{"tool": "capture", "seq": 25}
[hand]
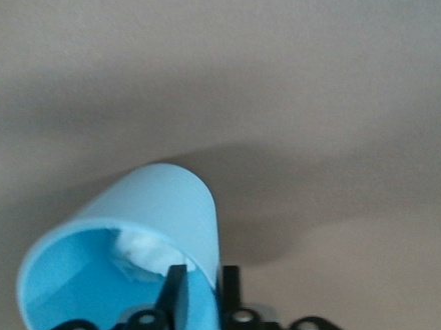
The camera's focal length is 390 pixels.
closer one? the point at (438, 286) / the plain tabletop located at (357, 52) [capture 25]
the plain tabletop located at (357, 52)
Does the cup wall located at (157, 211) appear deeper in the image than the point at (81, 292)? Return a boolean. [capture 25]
false
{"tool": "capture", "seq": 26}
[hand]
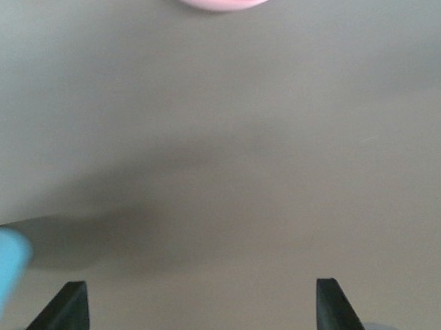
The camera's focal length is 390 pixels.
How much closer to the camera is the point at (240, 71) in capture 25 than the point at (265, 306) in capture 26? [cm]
28.7 centimetres
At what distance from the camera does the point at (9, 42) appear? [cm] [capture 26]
34.8 centimetres
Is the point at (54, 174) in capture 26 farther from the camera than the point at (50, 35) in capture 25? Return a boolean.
true
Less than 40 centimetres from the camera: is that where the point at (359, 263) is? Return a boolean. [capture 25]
true
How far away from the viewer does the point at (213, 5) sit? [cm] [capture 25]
18.0 centimetres
